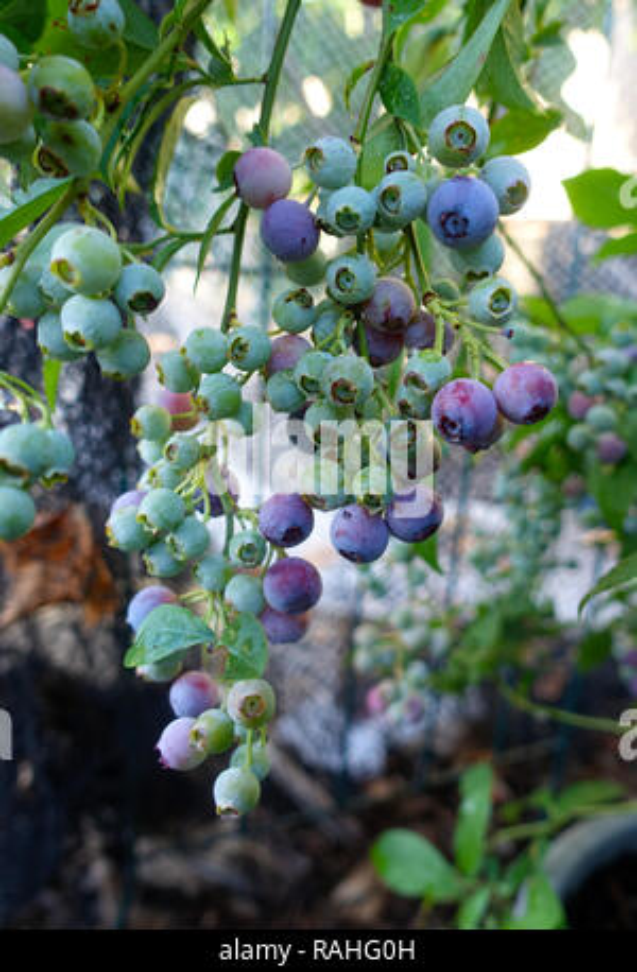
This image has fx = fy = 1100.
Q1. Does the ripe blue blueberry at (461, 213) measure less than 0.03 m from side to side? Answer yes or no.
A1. yes

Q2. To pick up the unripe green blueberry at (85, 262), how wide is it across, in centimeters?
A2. 1.2 cm

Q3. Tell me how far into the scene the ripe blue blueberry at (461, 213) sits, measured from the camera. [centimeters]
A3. 21.0 cm

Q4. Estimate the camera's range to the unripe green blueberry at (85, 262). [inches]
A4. 7.4 in

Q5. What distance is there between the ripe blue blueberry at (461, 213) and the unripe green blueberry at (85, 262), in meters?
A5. 0.072 m

